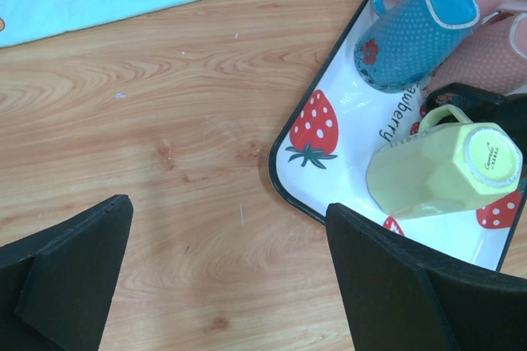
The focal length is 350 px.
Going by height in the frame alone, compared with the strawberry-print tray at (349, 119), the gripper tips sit lower.
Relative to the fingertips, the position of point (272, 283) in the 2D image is lower.
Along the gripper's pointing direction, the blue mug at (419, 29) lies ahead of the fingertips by 8.4 inches.
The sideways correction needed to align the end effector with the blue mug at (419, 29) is 6.8 inches right.
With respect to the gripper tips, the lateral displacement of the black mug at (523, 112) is 9.9 inches right.
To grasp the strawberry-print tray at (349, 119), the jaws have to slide right.
